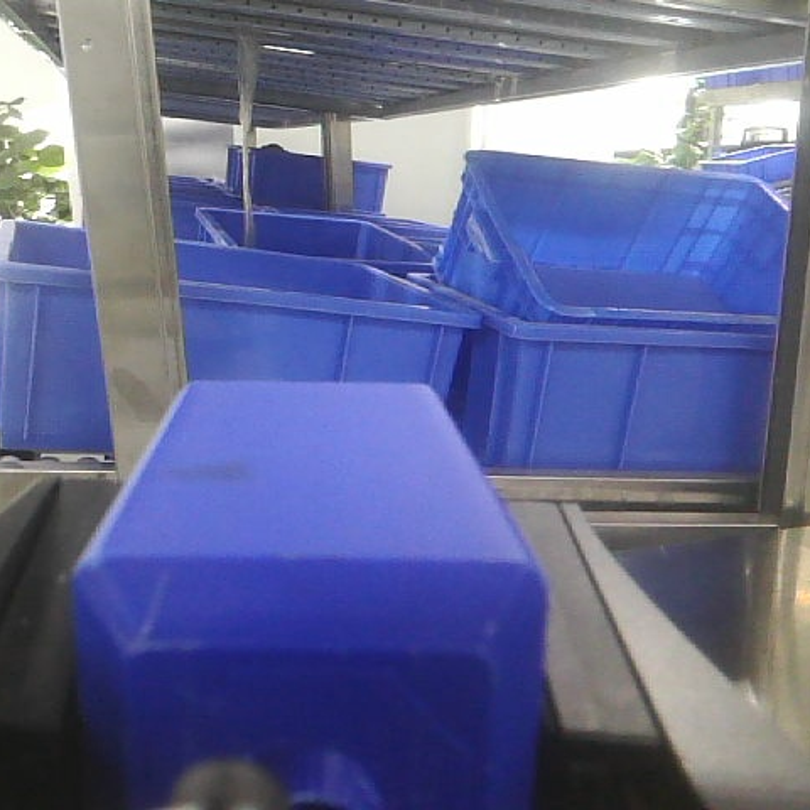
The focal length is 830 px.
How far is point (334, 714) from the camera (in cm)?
7.1
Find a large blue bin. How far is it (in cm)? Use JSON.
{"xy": [267, 316], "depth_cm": 78.8}
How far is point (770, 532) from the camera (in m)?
0.81
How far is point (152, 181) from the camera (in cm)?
62.0
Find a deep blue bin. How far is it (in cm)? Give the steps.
Position in the image: (549, 395)
Opposite edges: (574, 467), (596, 326)
Apparent span = sqrt((596 - 574)^2 + (467 - 326)^2) = 143 px
Actual span ≈ 14.9 cm
Distance from the camera = focal length * actual span / apparent span = 830 * 14.9 / 143 = 86.5 cm
